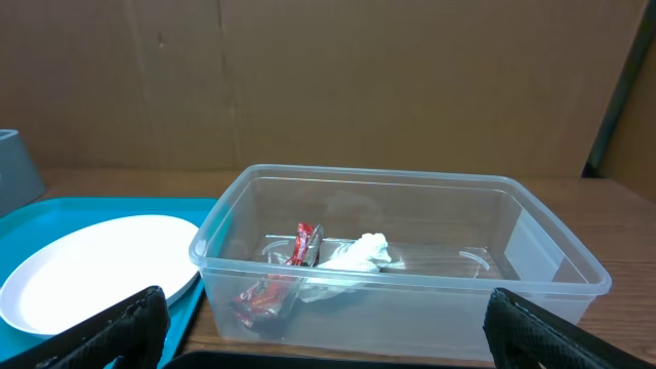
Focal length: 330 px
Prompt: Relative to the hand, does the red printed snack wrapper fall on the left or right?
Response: left

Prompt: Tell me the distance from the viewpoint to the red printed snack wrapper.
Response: 27.1 cm

